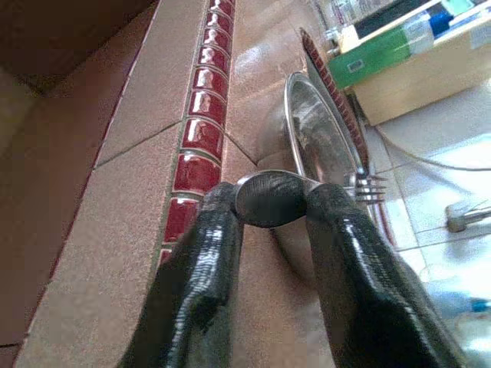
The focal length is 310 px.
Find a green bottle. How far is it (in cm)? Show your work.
Location: (384, 51)
Edge pixels: (376, 37), (390, 65)
Apparent size = √((390 − 376)² + (65 − 37)²) = 31 px
Real size ≈ 5.7 cm
Depth = focal length × real size / apparent size = 310 × 5.7 / 31 = 57.0 cm
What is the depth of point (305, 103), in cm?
22.2
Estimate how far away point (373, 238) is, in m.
0.07
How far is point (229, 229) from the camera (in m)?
0.07
